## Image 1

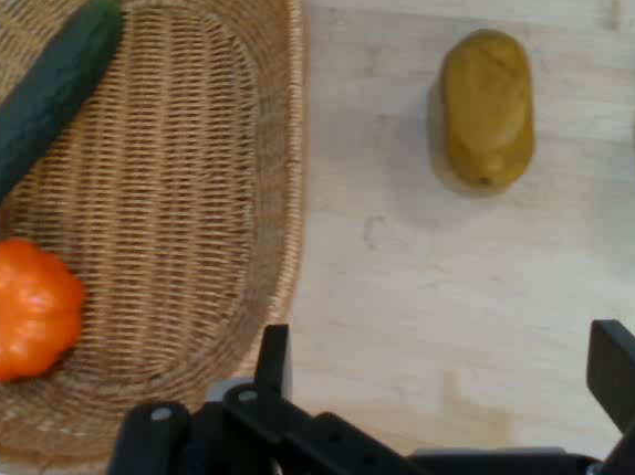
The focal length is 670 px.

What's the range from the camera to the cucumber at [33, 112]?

41.1 centimetres

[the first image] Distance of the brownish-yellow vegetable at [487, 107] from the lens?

36.4 centimetres

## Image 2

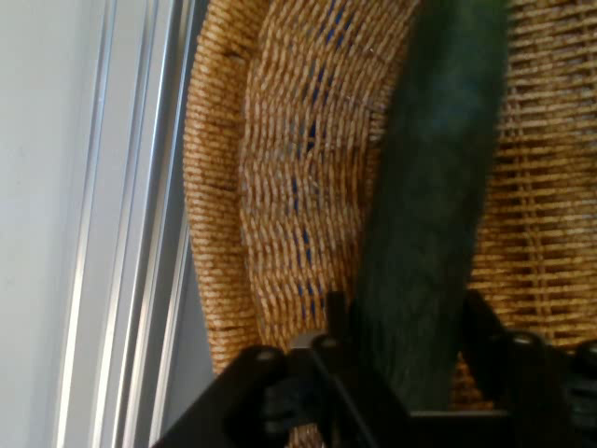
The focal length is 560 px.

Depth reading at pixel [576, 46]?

20.3 centimetres

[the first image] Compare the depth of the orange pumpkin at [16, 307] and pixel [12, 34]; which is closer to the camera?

The orange pumpkin at [16, 307]

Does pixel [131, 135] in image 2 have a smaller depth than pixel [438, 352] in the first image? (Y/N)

Y

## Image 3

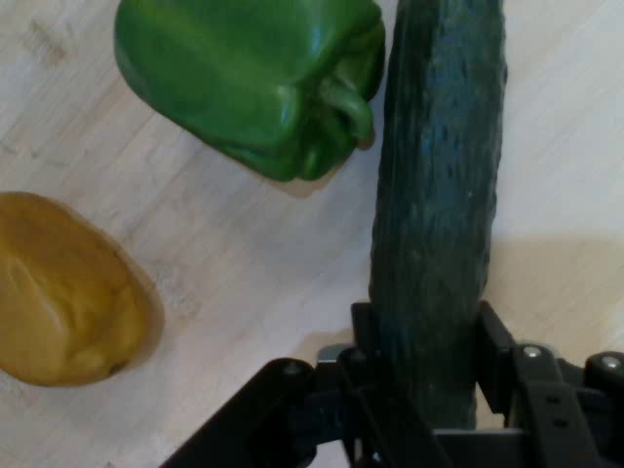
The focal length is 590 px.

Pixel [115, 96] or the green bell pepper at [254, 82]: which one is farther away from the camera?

Pixel [115, 96]

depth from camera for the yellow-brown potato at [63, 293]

21.4 centimetres

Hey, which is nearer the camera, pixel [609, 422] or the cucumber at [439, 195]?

Pixel [609, 422]

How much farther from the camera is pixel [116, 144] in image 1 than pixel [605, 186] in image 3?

24.2 centimetres

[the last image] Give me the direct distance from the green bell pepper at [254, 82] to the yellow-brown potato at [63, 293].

10.6 centimetres

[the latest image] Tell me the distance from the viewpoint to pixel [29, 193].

25.5 centimetres

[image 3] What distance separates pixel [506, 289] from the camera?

22.3 centimetres

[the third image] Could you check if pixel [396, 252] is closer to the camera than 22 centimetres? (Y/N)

Y

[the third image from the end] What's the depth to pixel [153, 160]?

44.5 centimetres

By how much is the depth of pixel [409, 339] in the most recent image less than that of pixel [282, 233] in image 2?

6.3 centimetres

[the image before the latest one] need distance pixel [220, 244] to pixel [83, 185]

18.9 centimetres

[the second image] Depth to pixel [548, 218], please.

21.0 centimetres

